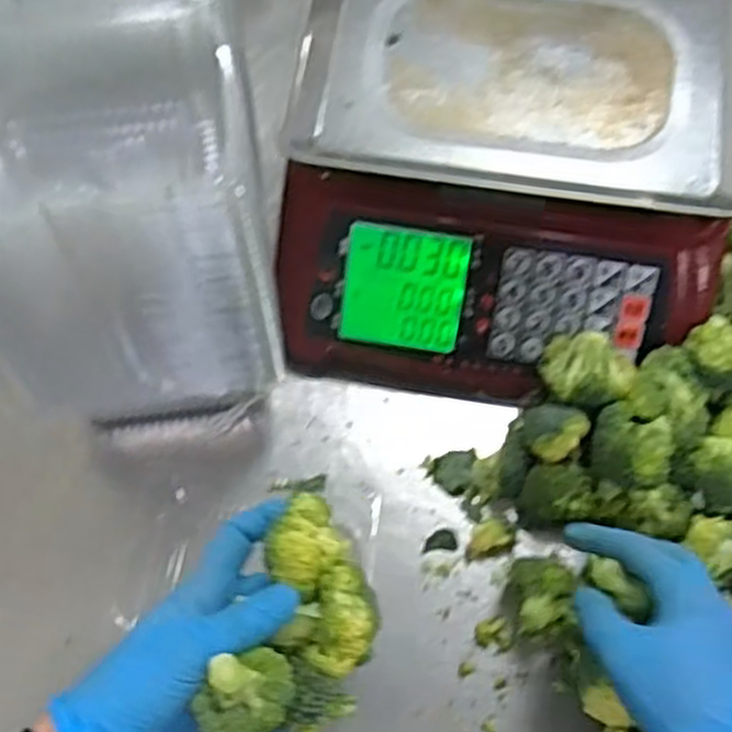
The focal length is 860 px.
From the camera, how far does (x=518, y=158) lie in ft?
2.05

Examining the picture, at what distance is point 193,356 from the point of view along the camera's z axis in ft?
2.17

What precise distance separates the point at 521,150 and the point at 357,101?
0.397 feet

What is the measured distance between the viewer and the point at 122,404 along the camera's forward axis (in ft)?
2.16

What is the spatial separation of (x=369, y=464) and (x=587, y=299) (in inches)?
7.84

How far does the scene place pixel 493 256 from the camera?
632 millimetres

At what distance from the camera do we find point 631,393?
1.957 ft

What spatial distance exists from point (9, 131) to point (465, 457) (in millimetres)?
373

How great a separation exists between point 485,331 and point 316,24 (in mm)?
253

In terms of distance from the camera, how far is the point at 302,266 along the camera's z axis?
654 mm

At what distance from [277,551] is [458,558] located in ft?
0.77

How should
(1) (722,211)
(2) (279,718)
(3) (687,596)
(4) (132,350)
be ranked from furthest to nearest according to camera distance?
(4) (132,350) → (1) (722,211) → (3) (687,596) → (2) (279,718)

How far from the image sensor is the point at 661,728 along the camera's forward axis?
0.41 meters

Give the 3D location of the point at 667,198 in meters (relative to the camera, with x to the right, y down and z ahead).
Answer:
(0.205, -0.111, 0.604)

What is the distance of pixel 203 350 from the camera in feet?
2.17

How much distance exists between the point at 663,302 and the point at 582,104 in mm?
150

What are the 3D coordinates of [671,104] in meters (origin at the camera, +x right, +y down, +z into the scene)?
(0.214, -0.180, 0.633)

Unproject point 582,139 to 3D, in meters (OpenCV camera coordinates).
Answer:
(0.150, -0.154, 0.624)

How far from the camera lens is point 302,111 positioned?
62.9cm

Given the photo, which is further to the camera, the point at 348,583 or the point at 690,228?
the point at 690,228

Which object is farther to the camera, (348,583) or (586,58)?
(586,58)

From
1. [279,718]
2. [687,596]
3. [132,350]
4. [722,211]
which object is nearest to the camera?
[279,718]

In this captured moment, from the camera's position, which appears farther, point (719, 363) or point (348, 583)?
point (719, 363)
